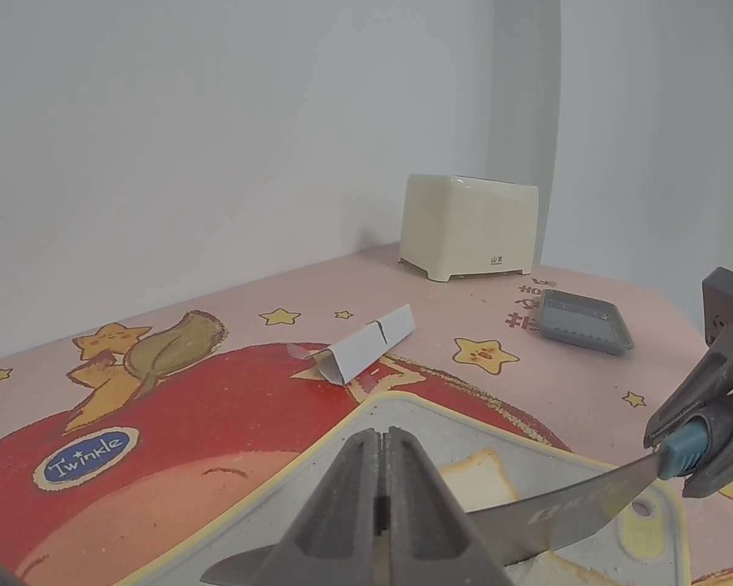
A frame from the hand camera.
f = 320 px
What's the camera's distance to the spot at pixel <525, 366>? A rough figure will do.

about 0.24 metres

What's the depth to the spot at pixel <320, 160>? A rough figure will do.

about 0.45 metres

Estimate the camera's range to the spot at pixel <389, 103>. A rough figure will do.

about 0.57 metres

